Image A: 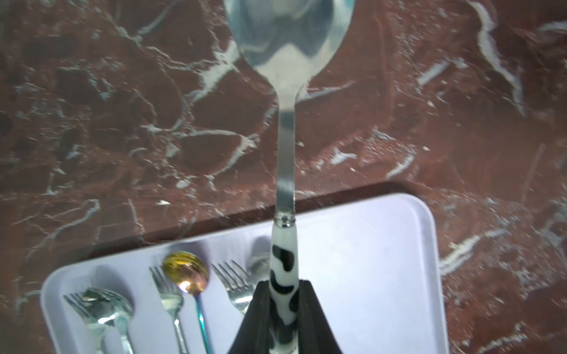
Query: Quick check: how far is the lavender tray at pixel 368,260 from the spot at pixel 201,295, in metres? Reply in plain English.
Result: ~0.174 meters
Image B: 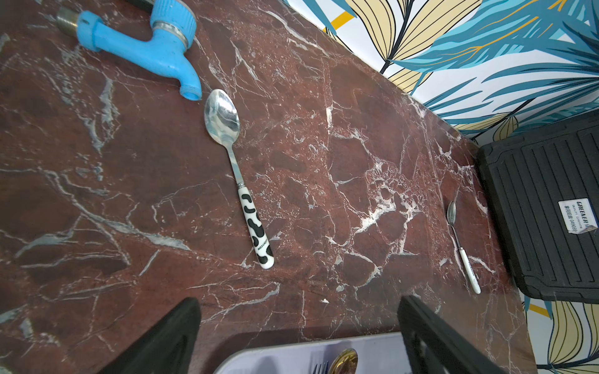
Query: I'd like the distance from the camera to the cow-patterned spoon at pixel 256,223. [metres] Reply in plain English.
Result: Estimated at 0.216 meters.
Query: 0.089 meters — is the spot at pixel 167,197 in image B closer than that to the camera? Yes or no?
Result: No
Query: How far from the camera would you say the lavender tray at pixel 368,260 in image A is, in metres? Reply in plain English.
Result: Estimated at 0.204 meters.
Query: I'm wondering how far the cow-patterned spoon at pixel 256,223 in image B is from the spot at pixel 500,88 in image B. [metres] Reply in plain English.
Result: Close to 0.654 meters.
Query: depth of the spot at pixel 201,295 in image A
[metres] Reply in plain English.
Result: It's about 0.204 meters away.
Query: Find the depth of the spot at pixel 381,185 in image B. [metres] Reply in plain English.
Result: The camera is 0.357 meters from the spot at pixel 381,185 in image B.
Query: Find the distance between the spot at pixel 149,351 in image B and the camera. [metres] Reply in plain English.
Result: Its depth is about 0.065 meters.
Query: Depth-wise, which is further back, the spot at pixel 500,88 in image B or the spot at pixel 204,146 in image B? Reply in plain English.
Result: The spot at pixel 500,88 in image B is more distant.
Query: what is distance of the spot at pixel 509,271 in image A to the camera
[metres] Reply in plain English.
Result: 0.212 meters from the camera.
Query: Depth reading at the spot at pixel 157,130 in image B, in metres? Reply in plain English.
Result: Roughly 0.201 meters from the viewpoint.
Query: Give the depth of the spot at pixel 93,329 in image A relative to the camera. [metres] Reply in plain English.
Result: 0.203 meters.
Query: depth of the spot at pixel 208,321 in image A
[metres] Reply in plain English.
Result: Looks like 0.207 meters.
